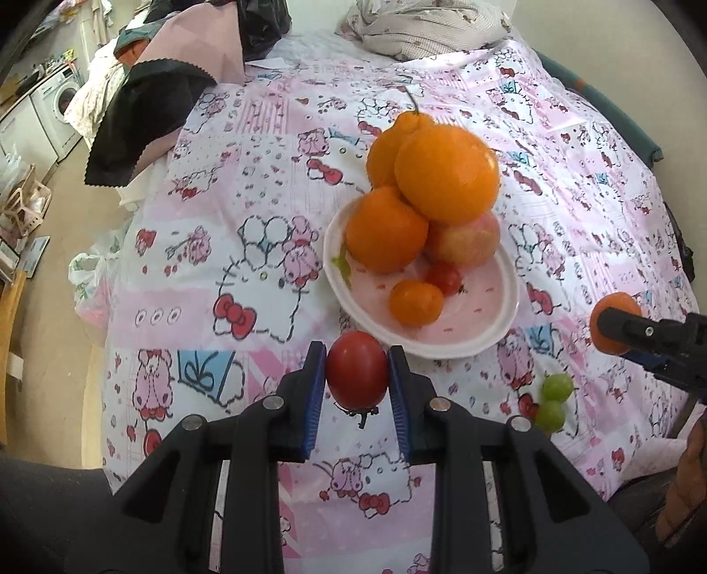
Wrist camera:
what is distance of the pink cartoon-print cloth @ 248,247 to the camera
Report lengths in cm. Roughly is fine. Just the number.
25
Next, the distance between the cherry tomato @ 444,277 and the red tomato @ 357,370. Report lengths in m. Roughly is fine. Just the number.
0.16
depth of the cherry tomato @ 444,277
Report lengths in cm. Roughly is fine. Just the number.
24
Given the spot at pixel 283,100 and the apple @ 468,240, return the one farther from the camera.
spot at pixel 283,100
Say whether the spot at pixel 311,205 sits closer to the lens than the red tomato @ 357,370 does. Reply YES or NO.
NO
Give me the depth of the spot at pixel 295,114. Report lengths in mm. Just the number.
377
